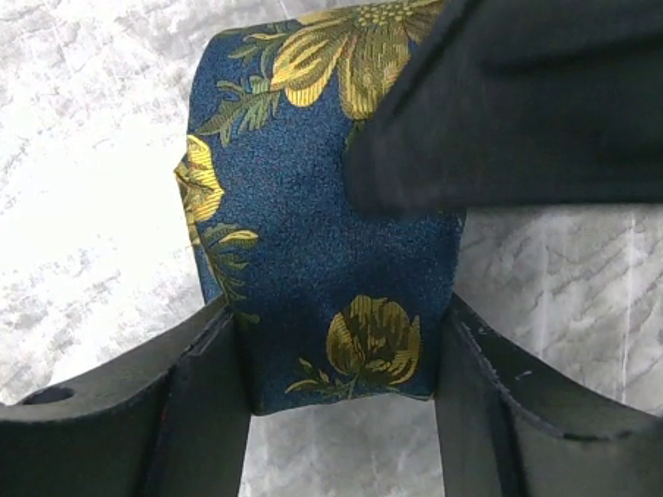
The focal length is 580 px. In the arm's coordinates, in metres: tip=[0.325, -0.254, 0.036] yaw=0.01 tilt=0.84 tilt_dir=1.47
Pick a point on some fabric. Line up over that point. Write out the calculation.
Fabric: pixel (338, 295)
Where the gripper would land: (347, 294)
Gap right in the image ≈ -0.005 m
Gap up in the image ≈ 0.005 m
Image right, in the arm's axes = (cos(yaw), sin(yaw)) = (cos(0.01), sin(0.01)) = (1.000, 0.010)
Image up, in the arm's axes = (-sin(yaw), cos(yaw)) = (-0.010, 1.000)
Move = gap right × image right + gap up × image up = -0.005 × (1.000, 0.010) + 0.005 × (-0.010, 1.000) = (-0.005, 0.005) m
Goal = tip + move = (0.325, -0.254) + (-0.005, 0.005) = (0.320, -0.249) m
Length of the move = √((-0.005)² + 0.005²) = 0.007 m
Lined up before moving (within 0.02 m)? 0.007 < 0.02, so yes
